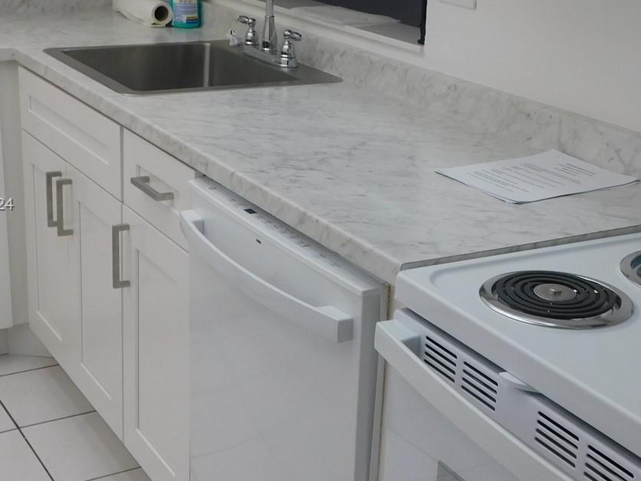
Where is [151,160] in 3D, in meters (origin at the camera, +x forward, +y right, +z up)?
(2.01, -0.33, 0.16)

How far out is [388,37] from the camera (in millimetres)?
2351

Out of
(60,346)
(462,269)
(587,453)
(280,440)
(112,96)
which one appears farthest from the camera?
(60,346)

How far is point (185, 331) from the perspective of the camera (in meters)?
2.00

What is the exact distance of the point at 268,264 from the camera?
1597 millimetres

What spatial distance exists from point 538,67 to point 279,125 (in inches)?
20.1

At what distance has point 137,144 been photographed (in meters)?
2.07

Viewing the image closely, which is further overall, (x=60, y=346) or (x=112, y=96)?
(x=60, y=346)

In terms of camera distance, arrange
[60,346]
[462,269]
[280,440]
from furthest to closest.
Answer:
1. [60,346]
2. [280,440]
3. [462,269]

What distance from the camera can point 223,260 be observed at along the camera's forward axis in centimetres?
165

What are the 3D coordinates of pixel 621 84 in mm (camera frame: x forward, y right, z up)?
(1751, 521, 270)

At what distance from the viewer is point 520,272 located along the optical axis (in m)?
1.30

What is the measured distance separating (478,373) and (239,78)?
5.59ft

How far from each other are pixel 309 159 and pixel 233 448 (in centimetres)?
51

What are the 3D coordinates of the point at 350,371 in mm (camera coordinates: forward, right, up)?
(1429, 42, -180)

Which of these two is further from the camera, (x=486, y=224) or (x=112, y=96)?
(x=112, y=96)

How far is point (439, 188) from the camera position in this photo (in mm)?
1650

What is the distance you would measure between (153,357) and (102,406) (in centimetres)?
41

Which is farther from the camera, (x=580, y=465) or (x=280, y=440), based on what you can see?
(x=280, y=440)

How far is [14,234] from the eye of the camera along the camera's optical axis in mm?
2900

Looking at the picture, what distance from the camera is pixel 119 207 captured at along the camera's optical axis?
221cm

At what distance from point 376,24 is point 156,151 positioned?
29.9 inches

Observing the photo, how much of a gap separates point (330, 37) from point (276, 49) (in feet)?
0.54
